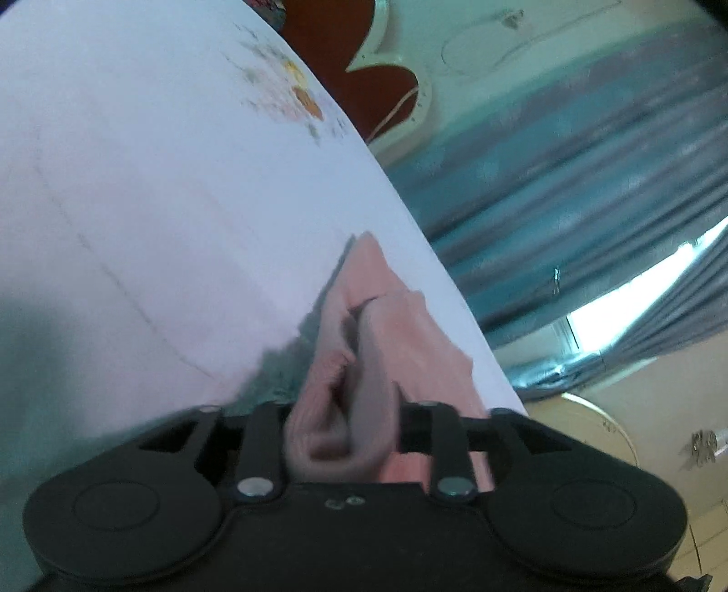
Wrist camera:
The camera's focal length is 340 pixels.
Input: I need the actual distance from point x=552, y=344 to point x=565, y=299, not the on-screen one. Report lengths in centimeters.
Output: 28.8
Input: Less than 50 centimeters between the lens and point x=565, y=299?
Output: no
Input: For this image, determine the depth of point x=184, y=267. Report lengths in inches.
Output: 5.7
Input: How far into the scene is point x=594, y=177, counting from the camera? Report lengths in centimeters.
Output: 97.7
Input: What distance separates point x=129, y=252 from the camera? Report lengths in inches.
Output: 4.8
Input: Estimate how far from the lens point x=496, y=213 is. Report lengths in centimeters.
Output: 118.1
